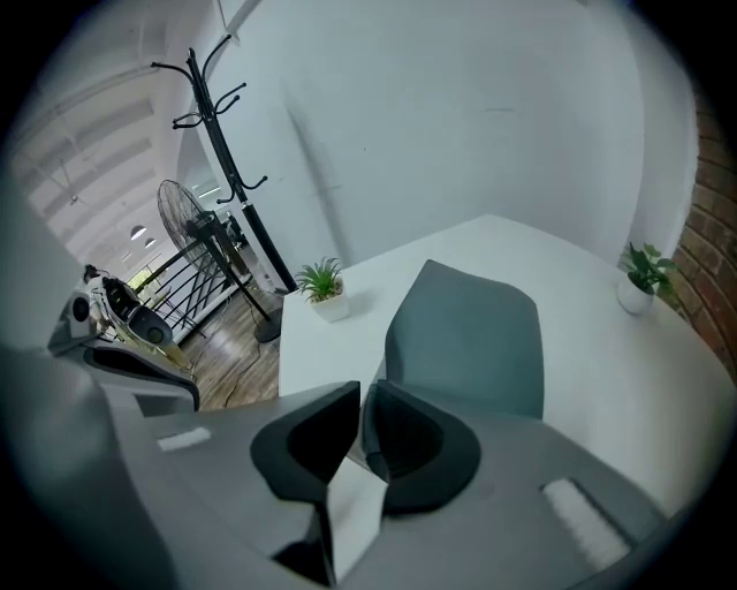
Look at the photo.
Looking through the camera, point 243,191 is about 53.2 cm away.
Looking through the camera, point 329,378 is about 18.6 cm away.
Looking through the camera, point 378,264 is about 35.7 cm away.
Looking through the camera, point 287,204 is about 95.4 cm away.
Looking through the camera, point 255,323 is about 169.5 cm away.
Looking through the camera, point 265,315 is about 145.8 cm away.
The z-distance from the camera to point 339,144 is 58.9 cm.
